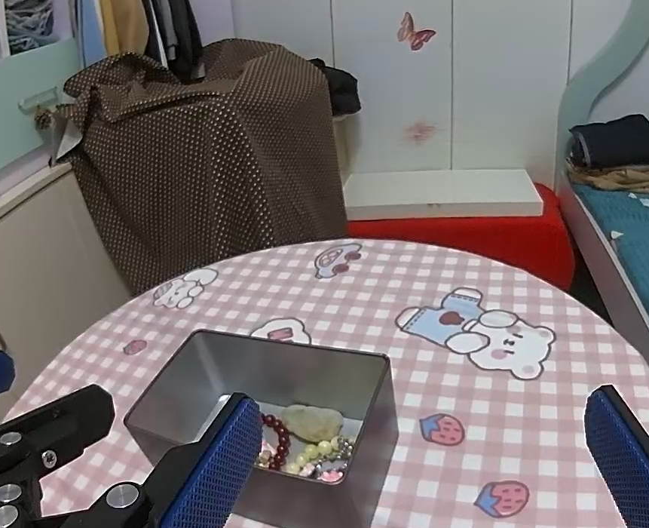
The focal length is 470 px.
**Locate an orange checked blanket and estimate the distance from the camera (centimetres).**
I can't find the orange checked blanket in this picture.

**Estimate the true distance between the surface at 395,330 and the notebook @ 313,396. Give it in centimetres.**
I can't spot any notebook.

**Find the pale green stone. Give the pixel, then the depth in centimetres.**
314,420, 30.5 centimetres

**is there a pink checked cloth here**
Yes.

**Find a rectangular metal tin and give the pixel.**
246,373

